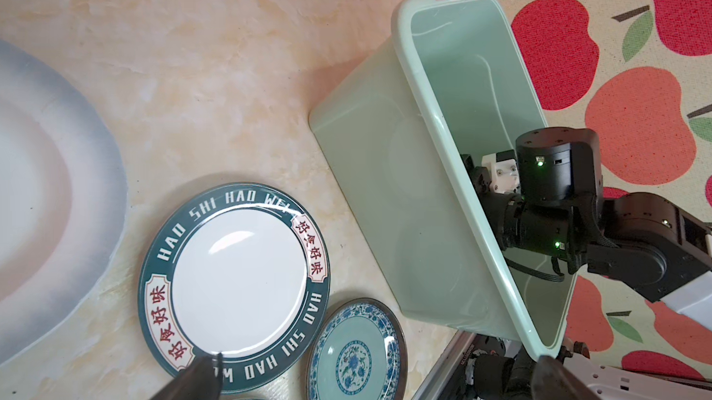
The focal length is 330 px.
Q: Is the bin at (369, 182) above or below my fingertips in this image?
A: above
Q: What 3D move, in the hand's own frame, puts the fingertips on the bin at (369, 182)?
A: left: 7 mm, down: 84 mm, forward: 286 mm
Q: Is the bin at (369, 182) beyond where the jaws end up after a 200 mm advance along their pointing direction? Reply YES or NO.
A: YES
